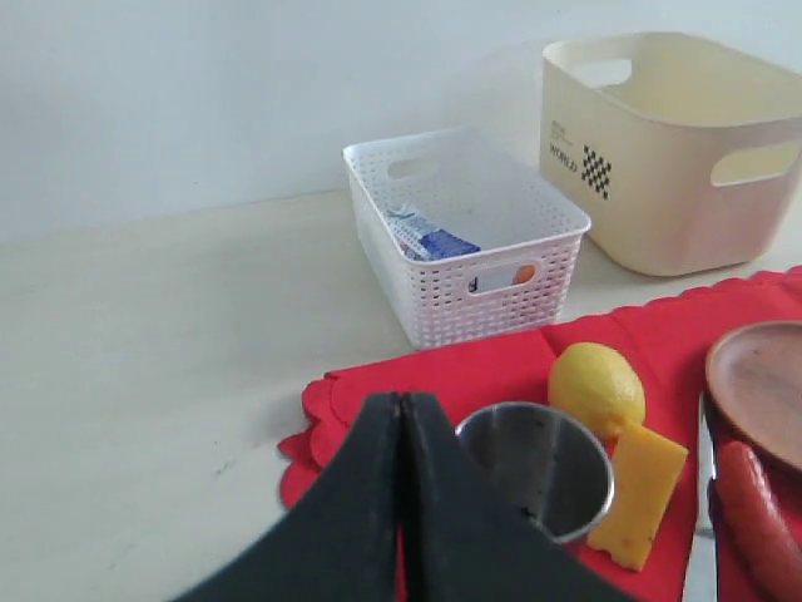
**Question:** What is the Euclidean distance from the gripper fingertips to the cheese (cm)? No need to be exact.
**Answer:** approximately 27 cm

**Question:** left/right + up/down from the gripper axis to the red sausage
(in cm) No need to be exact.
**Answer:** right 18 cm and down 17 cm

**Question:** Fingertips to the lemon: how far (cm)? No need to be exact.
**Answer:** approximately 28 cm

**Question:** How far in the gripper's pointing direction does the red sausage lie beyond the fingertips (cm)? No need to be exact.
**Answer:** approximately 15 cm

